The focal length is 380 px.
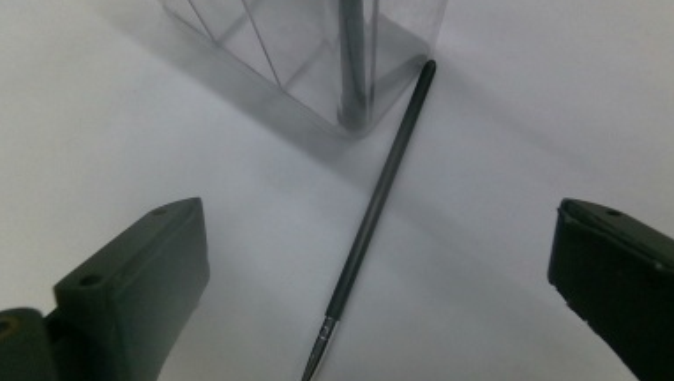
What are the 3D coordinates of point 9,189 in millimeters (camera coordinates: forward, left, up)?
(168, 143, 0)

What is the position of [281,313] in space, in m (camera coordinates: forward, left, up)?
(0.143, 0.021, -0.046)

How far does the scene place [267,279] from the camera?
147mm

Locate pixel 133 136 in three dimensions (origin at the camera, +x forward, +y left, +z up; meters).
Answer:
(0.170, 0.090, 0.024)

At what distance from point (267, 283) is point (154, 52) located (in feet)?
0.402

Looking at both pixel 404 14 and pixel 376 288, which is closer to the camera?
pixel 404 14

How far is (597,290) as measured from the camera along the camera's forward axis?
76mm

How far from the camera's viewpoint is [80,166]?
168 mm

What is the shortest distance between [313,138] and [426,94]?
51 millimetres

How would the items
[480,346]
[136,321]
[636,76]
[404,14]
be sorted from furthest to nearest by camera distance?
1. [636,76]
2. [480,346]
3. [404,14]
4. [136,321]

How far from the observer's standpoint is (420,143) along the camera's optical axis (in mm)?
157

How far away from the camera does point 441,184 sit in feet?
0.496

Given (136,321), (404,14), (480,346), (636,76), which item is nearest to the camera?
(136,321)

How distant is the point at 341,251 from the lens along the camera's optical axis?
14.7 centimetres

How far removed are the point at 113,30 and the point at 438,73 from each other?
15.7 cm

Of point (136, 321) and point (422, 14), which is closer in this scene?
point (136, 321)

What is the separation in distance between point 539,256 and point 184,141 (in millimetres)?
151

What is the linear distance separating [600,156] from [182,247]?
154mm

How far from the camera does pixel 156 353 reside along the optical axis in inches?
2.84

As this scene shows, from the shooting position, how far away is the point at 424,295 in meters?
0.140

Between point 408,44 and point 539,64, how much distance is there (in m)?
0.069

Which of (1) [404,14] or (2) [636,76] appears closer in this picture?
(1) [404,14]

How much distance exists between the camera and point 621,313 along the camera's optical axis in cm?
7.1
